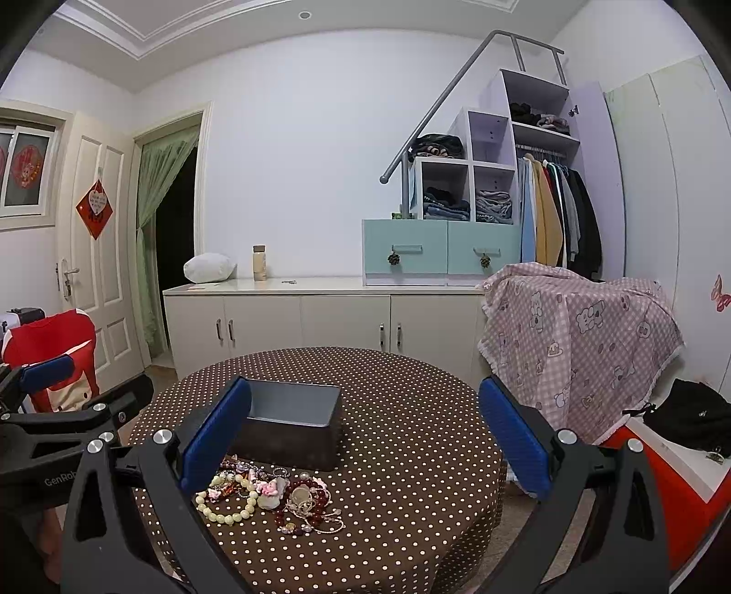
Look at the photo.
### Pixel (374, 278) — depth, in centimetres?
122.3

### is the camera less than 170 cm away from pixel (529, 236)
Yes

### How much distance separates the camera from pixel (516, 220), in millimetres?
1164

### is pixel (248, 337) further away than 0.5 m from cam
Yes

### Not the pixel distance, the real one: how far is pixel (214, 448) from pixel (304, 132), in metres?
1.738

